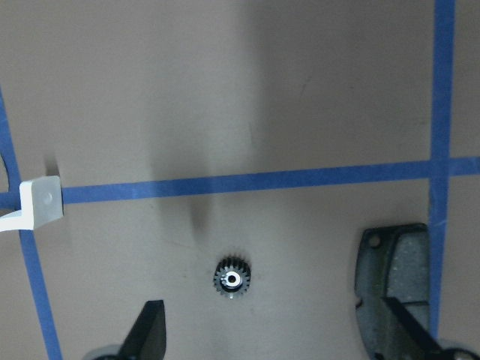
[INFO] the small black bearing gear L/R of the jaws: left
[INFO] forward end effector travel left to the small black bearing gear: 4.3 cm
